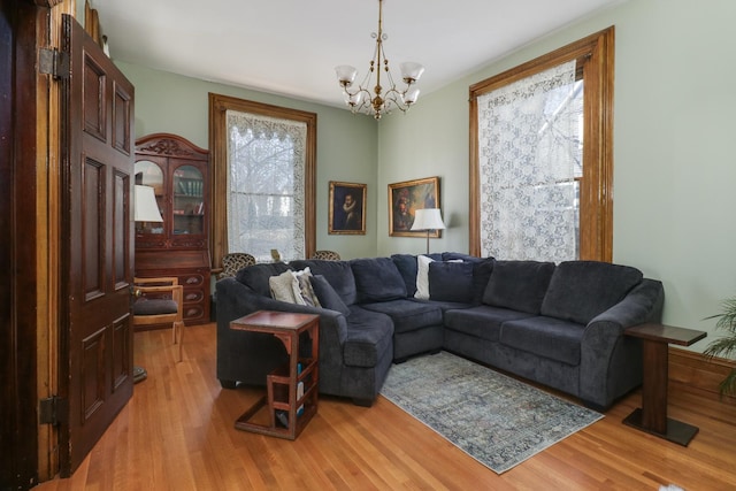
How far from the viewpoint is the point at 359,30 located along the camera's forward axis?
3656 mm

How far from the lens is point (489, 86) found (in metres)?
4.31

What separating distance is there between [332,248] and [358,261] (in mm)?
2181

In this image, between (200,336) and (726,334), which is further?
(200,336)

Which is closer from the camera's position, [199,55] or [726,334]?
[726,334]

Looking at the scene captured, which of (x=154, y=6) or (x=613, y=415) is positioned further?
(x=154, y=6)

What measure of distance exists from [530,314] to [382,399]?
158 cm

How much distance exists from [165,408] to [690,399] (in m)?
3.65

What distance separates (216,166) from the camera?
4.93 metres

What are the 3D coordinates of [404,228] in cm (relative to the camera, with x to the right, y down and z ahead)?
(56, -27, 570)

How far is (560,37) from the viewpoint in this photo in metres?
3.62

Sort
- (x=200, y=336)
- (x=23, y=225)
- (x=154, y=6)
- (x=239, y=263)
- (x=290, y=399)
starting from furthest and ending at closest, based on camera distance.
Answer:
(x=239, y=263) > (x=200, y=336) > (x=154, y=6) > (x=290, y=399) > (x=23, y=225)

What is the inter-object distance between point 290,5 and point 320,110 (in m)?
2.52

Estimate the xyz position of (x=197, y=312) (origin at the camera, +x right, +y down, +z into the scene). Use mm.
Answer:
(-2086, 815, 4496)

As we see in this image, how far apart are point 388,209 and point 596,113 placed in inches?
128

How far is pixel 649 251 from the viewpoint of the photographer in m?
3.02

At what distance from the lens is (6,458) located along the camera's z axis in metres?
1.63

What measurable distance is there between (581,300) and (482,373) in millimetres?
993

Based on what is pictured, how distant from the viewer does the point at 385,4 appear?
10.5 feet

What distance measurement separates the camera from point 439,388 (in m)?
2.76

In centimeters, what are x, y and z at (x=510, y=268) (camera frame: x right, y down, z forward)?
(141, 23, 364)

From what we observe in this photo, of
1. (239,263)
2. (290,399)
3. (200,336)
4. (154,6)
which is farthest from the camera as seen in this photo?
(239,263)

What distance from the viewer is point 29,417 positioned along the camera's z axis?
5.53 ft
